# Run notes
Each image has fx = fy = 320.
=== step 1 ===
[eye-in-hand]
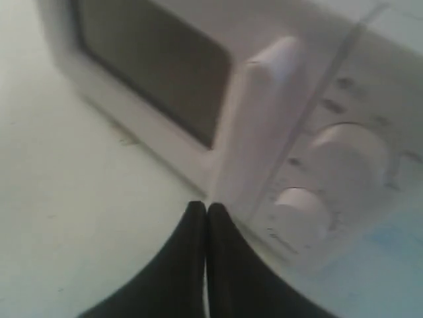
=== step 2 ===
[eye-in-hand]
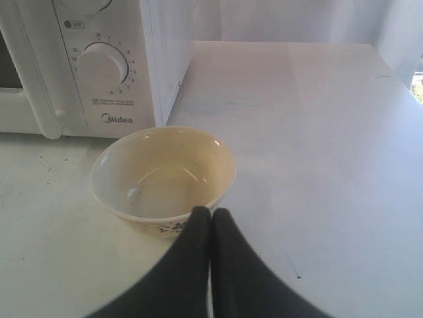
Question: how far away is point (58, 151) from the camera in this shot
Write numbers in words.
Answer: forty-one centimetres

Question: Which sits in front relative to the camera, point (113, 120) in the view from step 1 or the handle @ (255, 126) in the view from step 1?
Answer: the handle @ (255, 126) in the view from step 1

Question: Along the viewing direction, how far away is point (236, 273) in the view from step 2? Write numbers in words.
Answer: eight centimetres

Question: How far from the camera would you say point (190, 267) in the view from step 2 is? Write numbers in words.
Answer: eight centimetres

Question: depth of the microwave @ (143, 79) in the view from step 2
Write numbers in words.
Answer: thirty-four centimetres

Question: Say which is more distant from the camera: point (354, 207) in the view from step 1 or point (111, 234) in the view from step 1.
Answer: point (111, 234) in the view from step 1

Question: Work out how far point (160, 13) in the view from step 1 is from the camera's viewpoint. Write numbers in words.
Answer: twenty-six centimetres

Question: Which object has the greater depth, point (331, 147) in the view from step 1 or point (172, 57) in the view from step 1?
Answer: point (172, 57) in the view from step 1

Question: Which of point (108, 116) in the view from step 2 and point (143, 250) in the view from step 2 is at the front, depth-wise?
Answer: point (143, 250) in the view from step 2

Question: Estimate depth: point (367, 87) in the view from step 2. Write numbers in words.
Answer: fifty-four centimetres

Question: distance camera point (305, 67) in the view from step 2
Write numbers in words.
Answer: sixty centimetres

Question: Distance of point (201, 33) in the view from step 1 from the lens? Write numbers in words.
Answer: twenty-four centimetres

